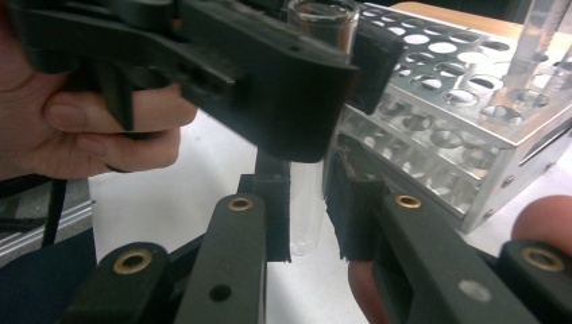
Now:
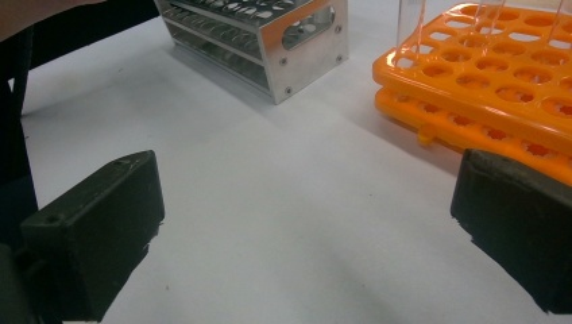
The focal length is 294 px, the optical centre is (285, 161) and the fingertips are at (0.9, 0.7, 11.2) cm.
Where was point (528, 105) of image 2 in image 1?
out of view
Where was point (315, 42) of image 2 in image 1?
[545, 151]
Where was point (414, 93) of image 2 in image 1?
out of view
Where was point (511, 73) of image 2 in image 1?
out of view
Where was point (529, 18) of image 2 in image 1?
out of view
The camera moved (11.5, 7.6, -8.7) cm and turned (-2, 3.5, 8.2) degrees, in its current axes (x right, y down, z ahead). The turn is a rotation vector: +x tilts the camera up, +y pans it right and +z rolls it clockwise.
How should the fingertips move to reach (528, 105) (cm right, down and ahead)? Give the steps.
Same point in image 1: out of view, so can't triangulate
Depth ≈ 15.3 cm
Right of the camera ≈ 12.8 cm
Down from the camera ≈ -2.9 cm
From the fingertips = (right, down, depth) - fingertips = (12.8, -2.9, 15.3) - (0.9, 0.7, 11.2) = (11.9, -3.6, 4.1) cm
Between the fingers? no
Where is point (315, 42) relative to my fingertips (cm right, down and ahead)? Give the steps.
Same point in image 1: (545, 151)
Lens distortion: small
With the camera's turn undone = (545, 151) rotated by (2, -3.5, -8.2) degrees = (511, 107)
Parallax in x = 511 - 315 = 196 px
Pixels from centre = 511 - 285 = 226 px
Depth = (focal length × move right - pixels from centre × move ahead) / parallax = (294 × 11.5 - 226 × (-8.7)) / 196 = (3381 - (-1966.2)) / 196 = 5347.2 / 196 = 27.3 cm
Right of the camera = (x - centre x) × depth / focal length = (315 - 285) × 27.3 / 294 = 2.8 cm
Down from the camera = (y - centre y) × depth / focal length = (42 - 161) × 27.3 / 294 = -11.1 cm
From the fingertips = (right, down, depth) - fingertips = (2.8, -11.1, 27.3) - (0.9, 0.7, 11.2) = (1.9, -11.8, 16.1) cm
Between the fingers? no
